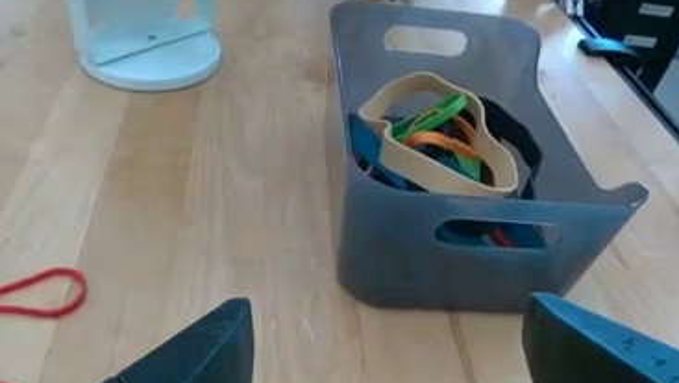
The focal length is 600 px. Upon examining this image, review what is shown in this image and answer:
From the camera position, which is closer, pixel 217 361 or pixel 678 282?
pixel 217 361

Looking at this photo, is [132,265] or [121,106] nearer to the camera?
[132,265]

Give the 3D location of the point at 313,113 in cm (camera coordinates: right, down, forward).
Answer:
(-1.9, -5.6, 44.0)

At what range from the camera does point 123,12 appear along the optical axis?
413 mm

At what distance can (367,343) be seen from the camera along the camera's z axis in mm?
291

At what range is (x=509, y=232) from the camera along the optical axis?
290 millimetres

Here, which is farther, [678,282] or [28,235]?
[678,282]

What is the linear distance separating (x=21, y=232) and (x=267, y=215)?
0.432 feet

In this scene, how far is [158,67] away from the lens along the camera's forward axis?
0.435 m

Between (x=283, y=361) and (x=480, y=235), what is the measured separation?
0.109 metres

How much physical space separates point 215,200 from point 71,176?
86mm

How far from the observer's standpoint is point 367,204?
0.264 m

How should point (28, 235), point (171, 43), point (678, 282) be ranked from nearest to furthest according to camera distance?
point (28, 235) → point (678, 282) → point (171, 43)

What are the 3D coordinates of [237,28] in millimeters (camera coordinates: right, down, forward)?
(-89, -142, 528)

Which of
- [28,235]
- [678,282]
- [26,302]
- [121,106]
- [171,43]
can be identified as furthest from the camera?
[171,43]

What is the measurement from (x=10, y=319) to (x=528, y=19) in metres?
0.572

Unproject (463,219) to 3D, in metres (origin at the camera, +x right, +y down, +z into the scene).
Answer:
(0.057, 0.013, 0.276)

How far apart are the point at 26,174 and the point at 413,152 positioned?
0.224 metres

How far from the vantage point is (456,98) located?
373mm

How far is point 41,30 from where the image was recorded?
1.569 ft

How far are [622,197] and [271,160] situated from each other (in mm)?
209

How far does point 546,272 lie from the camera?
0.294 meters

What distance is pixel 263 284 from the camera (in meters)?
0.309
